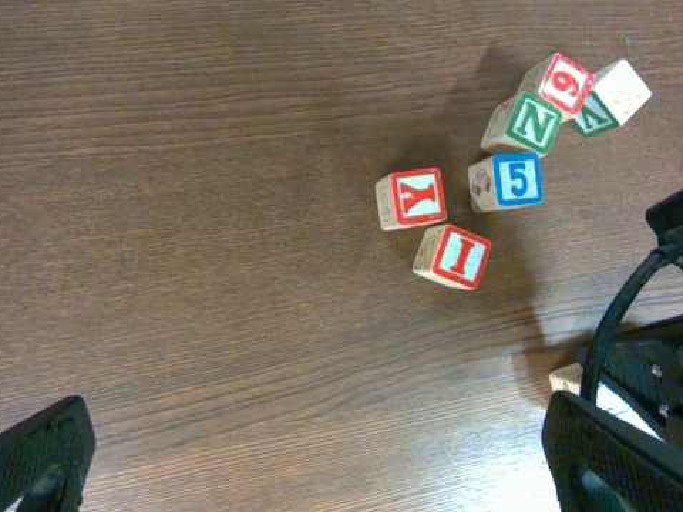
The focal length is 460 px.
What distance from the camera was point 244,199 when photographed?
27.5 centimetres

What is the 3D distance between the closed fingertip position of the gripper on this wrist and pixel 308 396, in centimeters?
19.1

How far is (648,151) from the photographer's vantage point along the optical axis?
1.090 ft

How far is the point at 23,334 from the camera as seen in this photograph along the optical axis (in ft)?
0.813

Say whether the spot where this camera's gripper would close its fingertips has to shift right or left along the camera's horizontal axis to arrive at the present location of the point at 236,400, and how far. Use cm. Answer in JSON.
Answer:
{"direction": "left", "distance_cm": 5.7}

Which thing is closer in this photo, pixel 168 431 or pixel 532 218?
pixel 168 431

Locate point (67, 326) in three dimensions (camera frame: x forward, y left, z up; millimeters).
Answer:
(252, 154, -40)

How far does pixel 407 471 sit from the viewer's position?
289 mm

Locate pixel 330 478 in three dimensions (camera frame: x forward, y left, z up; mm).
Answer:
(280, 7, -135)

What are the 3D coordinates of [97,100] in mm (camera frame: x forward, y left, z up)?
(260, 141, 90)

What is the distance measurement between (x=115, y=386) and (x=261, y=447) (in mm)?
91

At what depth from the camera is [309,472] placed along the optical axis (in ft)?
0.909

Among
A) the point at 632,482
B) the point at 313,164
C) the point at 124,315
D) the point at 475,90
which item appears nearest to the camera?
the point at 632,482

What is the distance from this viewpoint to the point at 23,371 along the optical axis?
0.247m

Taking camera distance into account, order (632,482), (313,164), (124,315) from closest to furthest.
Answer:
1. (632,482)
2. (124,315)
3. (313,164)

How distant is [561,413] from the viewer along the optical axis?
0.298ft

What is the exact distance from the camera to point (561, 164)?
1.043ft

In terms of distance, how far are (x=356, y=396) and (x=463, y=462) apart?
0.084m

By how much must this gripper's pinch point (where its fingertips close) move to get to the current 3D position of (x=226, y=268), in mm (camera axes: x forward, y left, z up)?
(176, 63, 27)

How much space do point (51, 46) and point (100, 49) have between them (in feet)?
0.086

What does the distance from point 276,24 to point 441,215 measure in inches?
6.09

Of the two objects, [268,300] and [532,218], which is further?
[532,218]

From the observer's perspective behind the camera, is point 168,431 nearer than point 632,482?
No

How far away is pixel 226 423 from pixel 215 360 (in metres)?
0.038

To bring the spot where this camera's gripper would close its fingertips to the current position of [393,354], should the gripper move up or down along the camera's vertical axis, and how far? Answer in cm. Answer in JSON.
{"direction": "down", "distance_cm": 2.8}

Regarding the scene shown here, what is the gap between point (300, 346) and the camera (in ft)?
0.914

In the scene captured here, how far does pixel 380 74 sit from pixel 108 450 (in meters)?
0.277
